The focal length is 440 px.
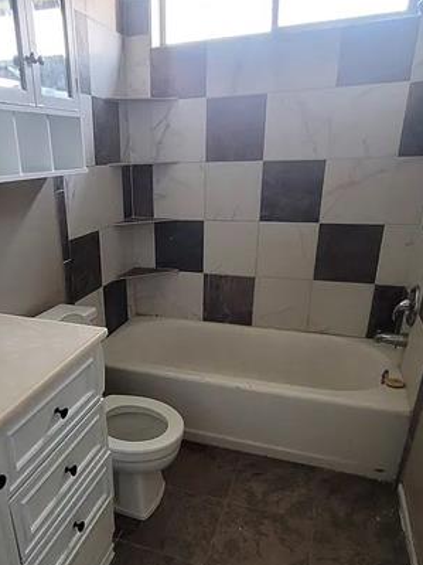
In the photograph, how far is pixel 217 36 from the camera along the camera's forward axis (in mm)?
2357

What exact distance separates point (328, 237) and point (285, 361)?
70 centimetres

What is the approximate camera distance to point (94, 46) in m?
2.12

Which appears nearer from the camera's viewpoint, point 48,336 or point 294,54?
point 48,336

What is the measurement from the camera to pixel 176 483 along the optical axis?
1.83 meters

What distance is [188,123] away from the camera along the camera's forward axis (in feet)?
7.92

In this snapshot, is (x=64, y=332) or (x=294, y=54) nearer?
(x=64, y=332)

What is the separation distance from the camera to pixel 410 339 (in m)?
2.12

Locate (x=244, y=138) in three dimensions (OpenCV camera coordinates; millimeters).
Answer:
(139, -697, 2367)

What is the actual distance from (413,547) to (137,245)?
192cm

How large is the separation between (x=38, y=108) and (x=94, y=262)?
0.87 meters

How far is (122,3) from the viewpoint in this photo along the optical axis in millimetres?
2343

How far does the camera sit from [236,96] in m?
2.33

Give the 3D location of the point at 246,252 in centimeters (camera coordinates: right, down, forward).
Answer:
(17, -14, 249)

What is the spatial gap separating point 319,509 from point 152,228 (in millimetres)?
1655

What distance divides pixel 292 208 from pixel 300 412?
103cm

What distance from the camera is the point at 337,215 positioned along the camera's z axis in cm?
235

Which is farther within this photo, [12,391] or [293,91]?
[293,91]

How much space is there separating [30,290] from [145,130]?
1.19 m

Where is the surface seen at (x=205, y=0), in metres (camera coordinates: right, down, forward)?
(-0.06, -1.36, 2.40)

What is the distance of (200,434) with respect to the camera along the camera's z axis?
2098 millimetres

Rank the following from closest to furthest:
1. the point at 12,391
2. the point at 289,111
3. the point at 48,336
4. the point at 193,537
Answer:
the point at 12,391 → the point at 48,336 → the point at 193,537 → the point at 289,111

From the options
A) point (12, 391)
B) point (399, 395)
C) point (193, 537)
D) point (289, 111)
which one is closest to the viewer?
point (12, 391)
